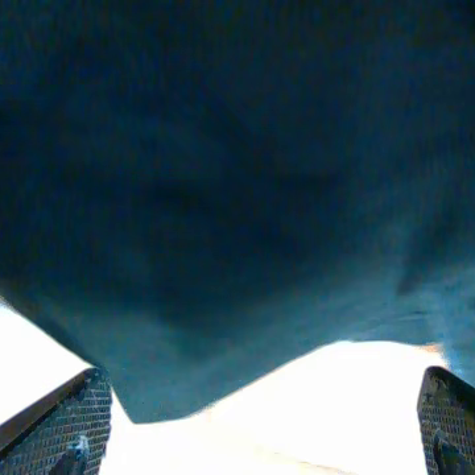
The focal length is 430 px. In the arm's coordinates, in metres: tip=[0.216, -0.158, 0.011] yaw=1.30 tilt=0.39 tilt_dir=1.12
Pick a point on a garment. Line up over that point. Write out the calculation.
Garment: at (240, 184)
Where the gripper would land: (221, 325)
Gap right in the picture ≈ 0.007 m
Gap up in the picture ≈ 0.038 m
Picture right, in the arm's axes = (cos(yaw), sin(yaw)) = (cos(1.30), sin(1.30)) = (0.267, 0.964)
Picture up, in the arm's axes = (-sin(yaw), cos(yaw)) = (-0.964, 0.267)
Move = gap right · picture right + gap up · picture up = 0.007 · (0.267, 0.964) + 0.038 · (-0.964, 0.267) = (-0.035, 0.017) m
Target = tip + move = (0.216, -0.158) + (-0.035, 0.017) = (0.181, -0.141) m
Length of the move = √((-0.035)² + 0.017²) = 0.039 m
Lined up before the move (within 0.02 m)? 0.039 ≥ 0.02, so no
